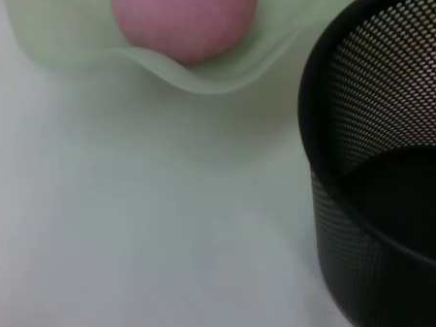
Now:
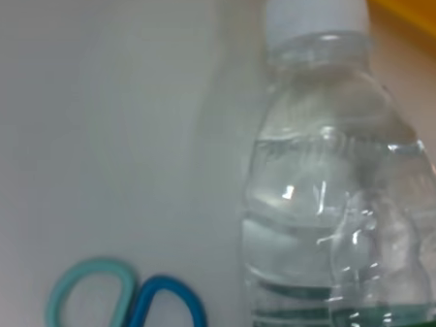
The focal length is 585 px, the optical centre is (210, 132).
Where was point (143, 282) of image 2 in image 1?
out of view
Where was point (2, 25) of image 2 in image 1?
out of view
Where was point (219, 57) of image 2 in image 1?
out of view
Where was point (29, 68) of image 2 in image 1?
out of view
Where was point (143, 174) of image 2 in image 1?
out of view
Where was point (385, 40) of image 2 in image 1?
out of view
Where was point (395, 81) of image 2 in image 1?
out of view
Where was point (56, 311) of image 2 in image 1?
out of view
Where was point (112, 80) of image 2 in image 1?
out of view
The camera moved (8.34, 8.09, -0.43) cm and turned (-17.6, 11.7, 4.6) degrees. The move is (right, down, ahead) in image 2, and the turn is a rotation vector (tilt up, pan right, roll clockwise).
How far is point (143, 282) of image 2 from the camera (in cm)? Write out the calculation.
Match in image 1: out of view, so can't triangulate
Depth ≈ 20.0 cm
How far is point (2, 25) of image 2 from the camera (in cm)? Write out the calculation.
Match in image 1: out of view, so can't triangulate
Depth ≈ 22.0 cm
